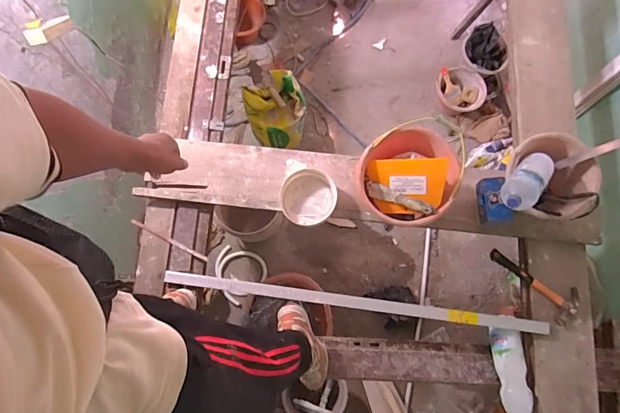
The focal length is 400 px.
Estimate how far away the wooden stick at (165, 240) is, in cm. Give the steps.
Edge pixels: (131, 220), (208, 261)
True size ≈ 28.4 cm
Apparent size = √((208 − 131)² + (261 − 220)²) = 87 px
Depth = focal length × true size / apparent size = 400 × 28.4 / 87 = 130.6 cm
